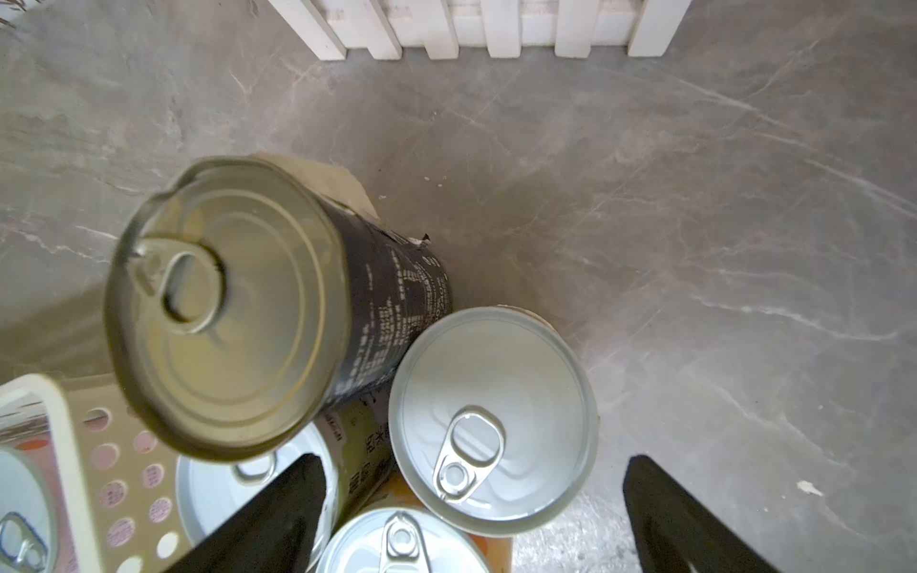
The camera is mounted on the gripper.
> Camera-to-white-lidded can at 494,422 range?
4.6 inches, roughly.
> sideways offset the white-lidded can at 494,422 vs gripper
That's 0.3 inches right.
